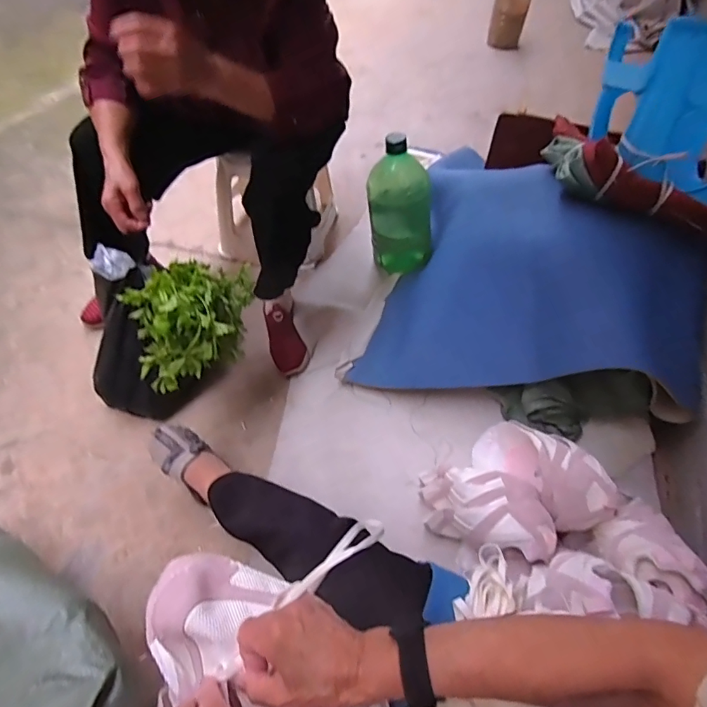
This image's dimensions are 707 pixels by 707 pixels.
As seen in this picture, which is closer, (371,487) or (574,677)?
(574,677)

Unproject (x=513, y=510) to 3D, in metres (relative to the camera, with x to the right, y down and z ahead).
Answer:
(0.248, 0.243, 0.711)

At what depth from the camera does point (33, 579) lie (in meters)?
0.65

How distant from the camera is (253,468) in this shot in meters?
0.93

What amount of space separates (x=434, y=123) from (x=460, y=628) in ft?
6.49

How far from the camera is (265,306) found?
1087 mm

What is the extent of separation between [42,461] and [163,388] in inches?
13.34

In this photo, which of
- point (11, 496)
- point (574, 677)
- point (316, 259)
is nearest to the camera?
point (574, 677)

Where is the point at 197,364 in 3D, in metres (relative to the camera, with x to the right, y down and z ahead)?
(-0.280, 0.019, 0.836)

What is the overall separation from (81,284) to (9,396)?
14.19 inches

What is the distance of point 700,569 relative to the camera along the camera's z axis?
2.008 feet

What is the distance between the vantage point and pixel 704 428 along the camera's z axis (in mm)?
857

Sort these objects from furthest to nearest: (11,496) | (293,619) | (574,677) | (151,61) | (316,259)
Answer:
(316,259) → (11,496) → (151,61) → (293,619) → (574,677)

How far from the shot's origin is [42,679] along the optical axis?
0.60 m

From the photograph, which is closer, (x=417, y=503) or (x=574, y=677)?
(x=574, y=677)

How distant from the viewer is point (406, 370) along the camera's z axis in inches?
40.80

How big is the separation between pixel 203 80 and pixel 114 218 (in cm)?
28.8

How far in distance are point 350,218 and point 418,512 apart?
911mm

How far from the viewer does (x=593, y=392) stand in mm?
908

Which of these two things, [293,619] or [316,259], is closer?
[293,619]

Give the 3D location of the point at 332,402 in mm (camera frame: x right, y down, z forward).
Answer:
(-46, 108, 1024)

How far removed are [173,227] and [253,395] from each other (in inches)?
29.79

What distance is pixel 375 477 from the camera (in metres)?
0.94
